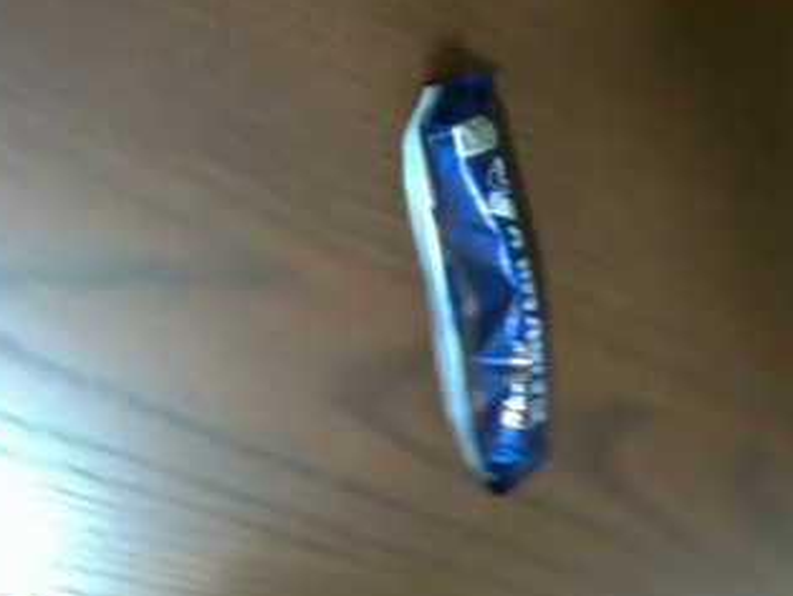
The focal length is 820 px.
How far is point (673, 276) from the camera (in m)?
0.324
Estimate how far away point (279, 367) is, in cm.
29.5
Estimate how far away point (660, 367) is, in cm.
33.4
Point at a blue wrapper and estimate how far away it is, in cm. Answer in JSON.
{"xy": [471, 231], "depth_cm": 27.4}
